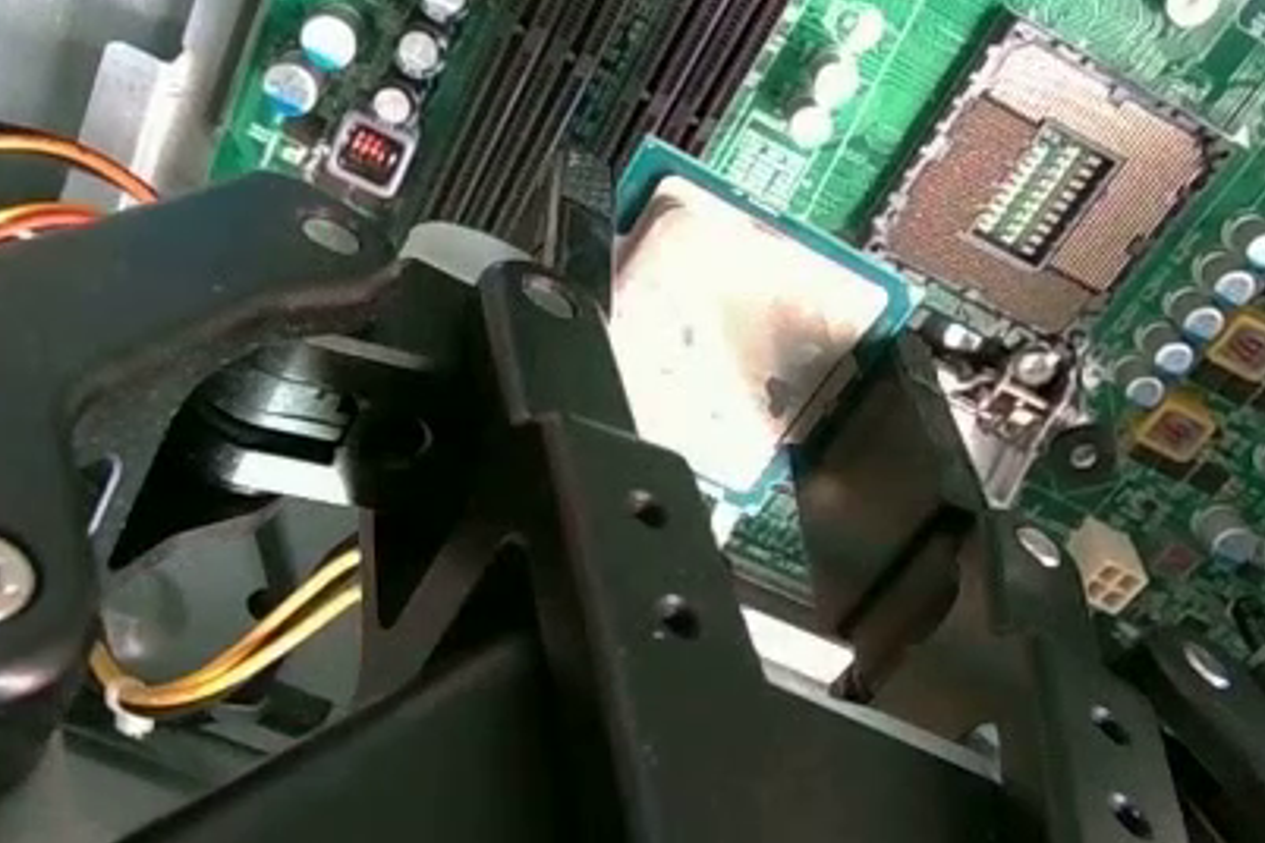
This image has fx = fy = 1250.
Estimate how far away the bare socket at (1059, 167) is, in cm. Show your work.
Physical size ≈ 3.9 cm
Edge pixels: (979, 296), (1114, 80)
Apparent size = sqrt((1114 - 979)^2 + (296 - 80)^2) = 255 px
Depth = focal length * physical size / apparent size = 1250 * 3.9 / 255 = 19.1 cm
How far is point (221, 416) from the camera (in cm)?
10.4
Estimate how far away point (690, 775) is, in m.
0.069
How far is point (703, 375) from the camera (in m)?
0.149
